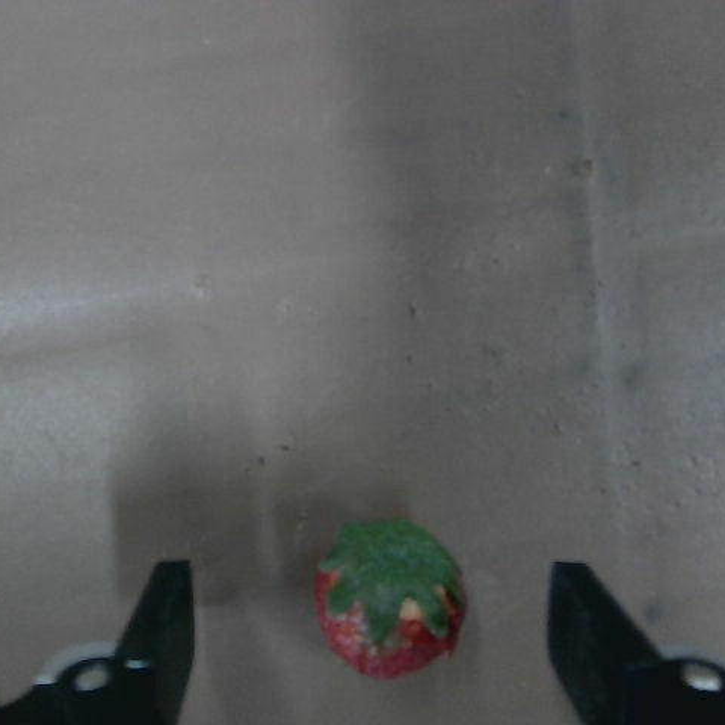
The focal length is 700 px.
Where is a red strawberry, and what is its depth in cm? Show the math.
Location: (390, 600)
Opposite edges: (391, 520), (391, 677)
Size in the image = 677 − 520 = 157 px
Real size ≈ 2.9 cm
Distance = focal length × real size / size in the image = 700 × 2.9 / 157 = 12.9 cm
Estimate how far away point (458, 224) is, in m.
0.15
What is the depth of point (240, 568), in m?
0.15
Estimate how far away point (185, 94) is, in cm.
13.8
